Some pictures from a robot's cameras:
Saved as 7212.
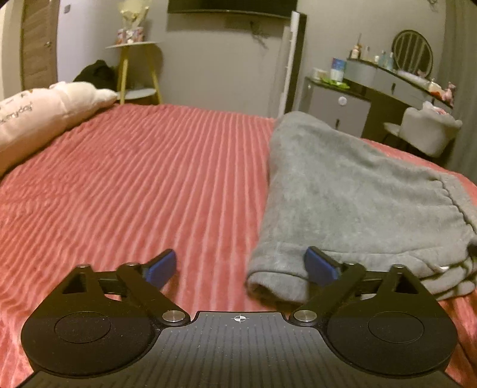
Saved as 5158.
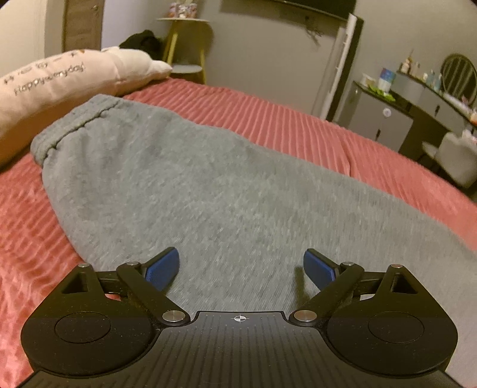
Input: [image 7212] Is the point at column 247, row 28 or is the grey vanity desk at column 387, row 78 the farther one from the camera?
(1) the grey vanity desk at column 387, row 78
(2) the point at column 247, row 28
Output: 2
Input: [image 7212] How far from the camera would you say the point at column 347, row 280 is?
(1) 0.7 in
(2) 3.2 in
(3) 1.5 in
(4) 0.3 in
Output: 2
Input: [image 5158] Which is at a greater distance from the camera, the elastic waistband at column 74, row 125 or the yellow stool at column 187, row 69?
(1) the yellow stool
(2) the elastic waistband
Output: 1
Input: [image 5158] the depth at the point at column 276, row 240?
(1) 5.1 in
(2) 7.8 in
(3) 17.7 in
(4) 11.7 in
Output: 2
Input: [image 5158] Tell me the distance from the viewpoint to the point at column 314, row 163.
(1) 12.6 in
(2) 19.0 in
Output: 1
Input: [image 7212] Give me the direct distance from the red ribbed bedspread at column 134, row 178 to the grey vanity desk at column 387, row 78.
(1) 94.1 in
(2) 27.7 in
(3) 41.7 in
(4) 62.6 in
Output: 4
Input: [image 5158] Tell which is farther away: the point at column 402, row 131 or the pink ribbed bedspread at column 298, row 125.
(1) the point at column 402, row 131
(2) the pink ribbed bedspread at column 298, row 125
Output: 1
